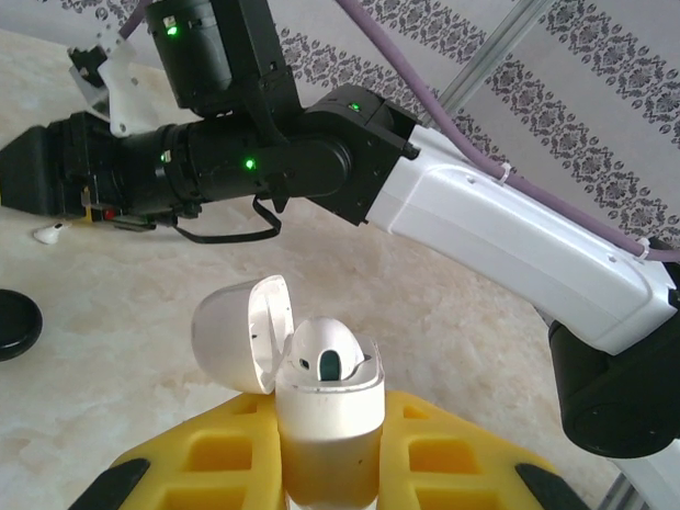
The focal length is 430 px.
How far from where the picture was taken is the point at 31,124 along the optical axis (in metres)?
0.393

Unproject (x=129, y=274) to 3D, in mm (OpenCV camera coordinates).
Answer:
(-177, 17, 356)

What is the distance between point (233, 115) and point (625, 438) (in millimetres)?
328

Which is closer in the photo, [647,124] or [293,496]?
[293,496]

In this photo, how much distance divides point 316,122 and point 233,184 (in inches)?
2.93

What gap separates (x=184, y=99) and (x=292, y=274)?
24.4cm

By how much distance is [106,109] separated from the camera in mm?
308

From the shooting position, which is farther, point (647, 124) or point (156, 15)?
point (647, 124)

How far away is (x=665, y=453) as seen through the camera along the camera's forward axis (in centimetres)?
29.6

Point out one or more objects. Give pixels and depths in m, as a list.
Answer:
- white earbud (49, 234): 0.329 m
- open charging case (326, 412): 0.071 m

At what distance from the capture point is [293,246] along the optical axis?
49.9cm

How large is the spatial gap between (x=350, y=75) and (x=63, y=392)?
665 millimetres

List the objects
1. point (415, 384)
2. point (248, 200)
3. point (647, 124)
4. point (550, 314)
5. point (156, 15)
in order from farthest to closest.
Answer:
point (647, 124) > point (248, 200) > point (415, 384) > point (550, 314) > point (156, 15)

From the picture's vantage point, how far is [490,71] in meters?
0.873

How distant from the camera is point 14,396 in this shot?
25.9cm

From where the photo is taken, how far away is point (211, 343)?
0.267 feet

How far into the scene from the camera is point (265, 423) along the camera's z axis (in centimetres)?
7.3

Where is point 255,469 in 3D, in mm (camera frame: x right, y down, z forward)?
(-12, 31, 62)
